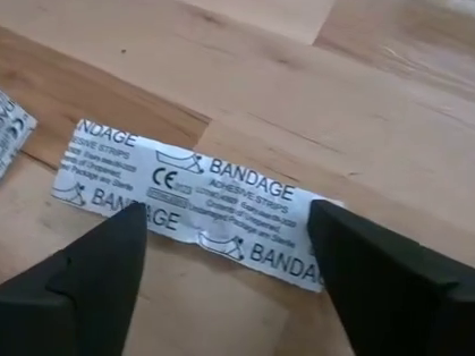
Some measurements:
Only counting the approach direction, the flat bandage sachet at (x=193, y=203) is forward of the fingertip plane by 0.7cm.
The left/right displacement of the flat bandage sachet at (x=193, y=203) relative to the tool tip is 1.3cm to the left.
